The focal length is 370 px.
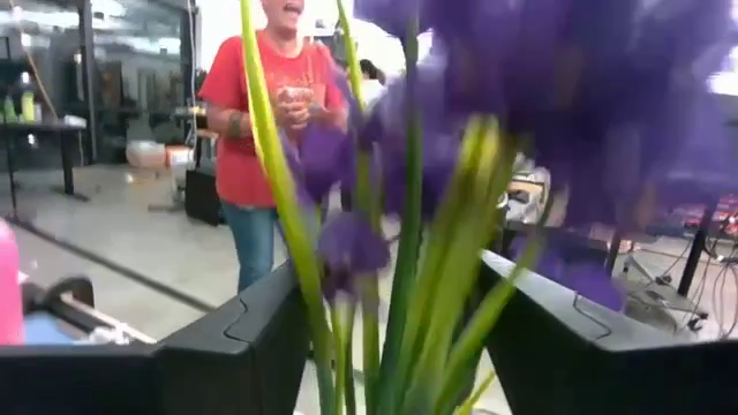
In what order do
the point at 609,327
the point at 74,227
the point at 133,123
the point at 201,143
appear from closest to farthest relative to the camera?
the point at 609,327 → the point at 74,227 → the point at 201,143 → the point at 133,123

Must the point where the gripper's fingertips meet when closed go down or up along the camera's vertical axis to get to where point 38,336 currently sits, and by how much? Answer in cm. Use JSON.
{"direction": "down", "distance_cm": 16.1}

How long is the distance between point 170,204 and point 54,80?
188.7cm

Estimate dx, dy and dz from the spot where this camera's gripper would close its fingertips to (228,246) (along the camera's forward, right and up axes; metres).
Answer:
(2.942, -1.141, -0.316)

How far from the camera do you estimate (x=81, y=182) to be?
420.7cm

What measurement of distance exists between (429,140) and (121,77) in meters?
5.454

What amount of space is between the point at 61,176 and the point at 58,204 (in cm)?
67.7

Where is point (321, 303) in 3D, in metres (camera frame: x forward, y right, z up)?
(0.087, -0.011, -0.023)

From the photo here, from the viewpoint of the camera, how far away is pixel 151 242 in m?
2.928

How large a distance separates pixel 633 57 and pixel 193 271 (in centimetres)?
282.7

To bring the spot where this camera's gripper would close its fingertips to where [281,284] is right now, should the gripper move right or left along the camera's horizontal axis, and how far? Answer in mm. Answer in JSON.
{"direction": "left", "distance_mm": 29}

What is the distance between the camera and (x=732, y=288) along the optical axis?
2.860 meters

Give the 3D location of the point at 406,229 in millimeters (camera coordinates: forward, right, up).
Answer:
(85, 9, -6)

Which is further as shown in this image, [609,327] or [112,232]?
[112,232]

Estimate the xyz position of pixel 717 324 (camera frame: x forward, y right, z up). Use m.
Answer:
(2.444, 2.303, -0.787)

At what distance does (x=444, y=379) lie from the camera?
0.282 ft

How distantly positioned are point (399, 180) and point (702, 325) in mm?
3287

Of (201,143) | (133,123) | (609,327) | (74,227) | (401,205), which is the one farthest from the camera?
(133,123)

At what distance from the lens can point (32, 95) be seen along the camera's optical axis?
3449 millimetres

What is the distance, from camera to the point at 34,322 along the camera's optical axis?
53.5 centimetres

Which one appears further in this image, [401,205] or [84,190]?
[84,190]

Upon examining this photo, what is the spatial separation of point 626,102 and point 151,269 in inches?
114.22

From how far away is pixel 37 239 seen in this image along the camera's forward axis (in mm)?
2809

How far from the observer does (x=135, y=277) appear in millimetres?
2399

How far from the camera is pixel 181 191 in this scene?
14.084 feet

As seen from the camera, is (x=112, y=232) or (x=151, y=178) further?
(x=151, y=178)

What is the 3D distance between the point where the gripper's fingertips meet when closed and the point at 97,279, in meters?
2.824
